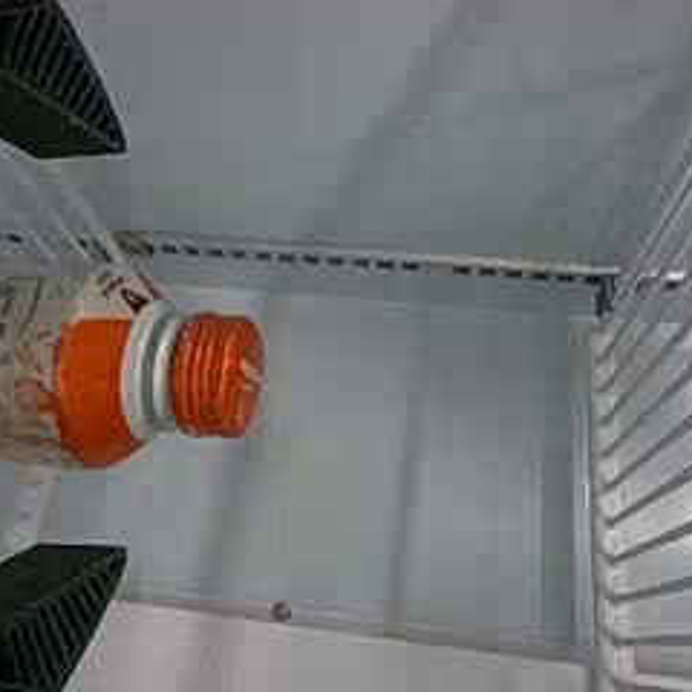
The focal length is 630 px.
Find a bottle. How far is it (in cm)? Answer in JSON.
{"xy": [10, 361], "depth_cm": 16.8}
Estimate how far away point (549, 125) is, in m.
0.249
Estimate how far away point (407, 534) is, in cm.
32.7
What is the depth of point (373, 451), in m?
0.347
